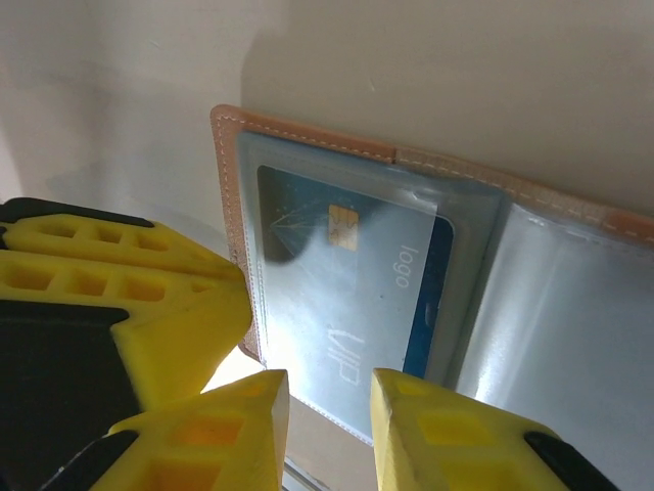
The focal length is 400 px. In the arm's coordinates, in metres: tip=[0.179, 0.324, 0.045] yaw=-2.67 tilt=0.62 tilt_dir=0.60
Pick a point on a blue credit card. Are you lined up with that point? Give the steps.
Blue credit card: pixel (353, 266)
Spot straight below the gripper: (375, 337)
Gap right in the image ≈ -0.007 m
Gap up in the image ≈ 0.021 m
Image right, in the arm's axes = (cos(yaw), sin(yaw)) = (cos(-2.67), sin(-2.67)) = (-0.891, -0.454)
Image up, in the arm's axes = (-sin(yaw), cos(yaw)) = (0.454, -0.891)
Move = gap right · image right + gap up · image up = -0.007 · (-0.891, -0.454) + 0.021 · (0.454, -0.891) = (0.016, -0.016) m
Goal = tip + move = (0.179, 0.324) + (0.016, -0.016) = (0.195, 0.308) m
Length of the move = √(0.016² + (-0.016)²) = 0.023 m
Lined up (within 0.02 m)? 0.023 ≥ 0.02, so no
